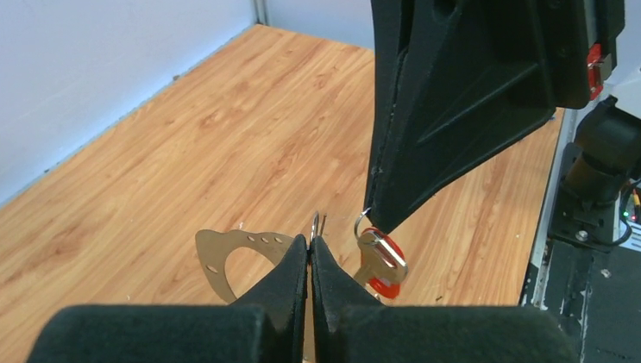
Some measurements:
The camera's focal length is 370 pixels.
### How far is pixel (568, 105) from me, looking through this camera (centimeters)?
13.9

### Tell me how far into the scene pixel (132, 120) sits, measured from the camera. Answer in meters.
0.690

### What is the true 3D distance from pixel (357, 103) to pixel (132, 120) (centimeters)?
42.2

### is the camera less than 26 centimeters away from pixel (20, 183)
no

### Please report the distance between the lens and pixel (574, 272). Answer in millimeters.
448

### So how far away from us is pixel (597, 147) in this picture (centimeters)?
44.3

